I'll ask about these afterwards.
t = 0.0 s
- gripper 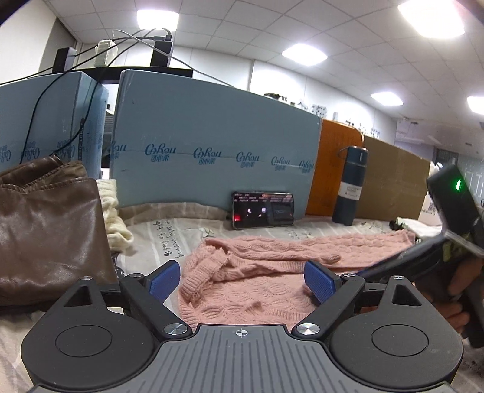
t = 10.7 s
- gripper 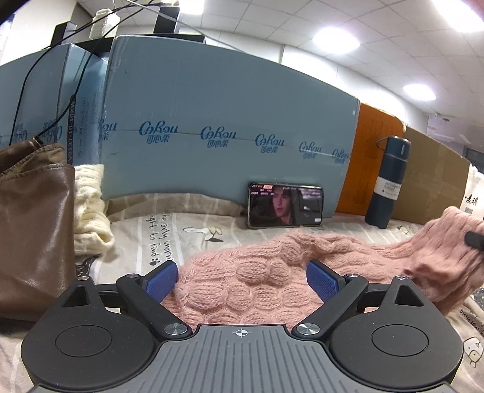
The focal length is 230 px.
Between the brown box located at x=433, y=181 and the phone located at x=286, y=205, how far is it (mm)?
Roughly 558 millimetres.
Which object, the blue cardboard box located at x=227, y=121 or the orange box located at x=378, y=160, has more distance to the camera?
I think the orange box.
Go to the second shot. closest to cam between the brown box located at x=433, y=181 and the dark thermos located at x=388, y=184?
The dark thermos, it seems.
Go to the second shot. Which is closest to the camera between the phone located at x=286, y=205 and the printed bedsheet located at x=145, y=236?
I'd say the printed bedsheet.
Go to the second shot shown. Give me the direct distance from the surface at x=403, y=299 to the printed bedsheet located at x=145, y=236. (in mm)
My estimate is 264 millimetres.
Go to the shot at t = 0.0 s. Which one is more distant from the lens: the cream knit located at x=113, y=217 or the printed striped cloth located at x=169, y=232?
The printed striped cloth is further away.
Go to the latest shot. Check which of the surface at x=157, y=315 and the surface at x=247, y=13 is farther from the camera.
That would be the surface at x=247, y=13.
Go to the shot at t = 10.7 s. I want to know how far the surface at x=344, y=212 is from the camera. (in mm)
Its depth is about 528 millimetres.
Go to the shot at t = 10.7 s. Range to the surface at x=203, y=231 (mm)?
The depth is 287 millimetres.
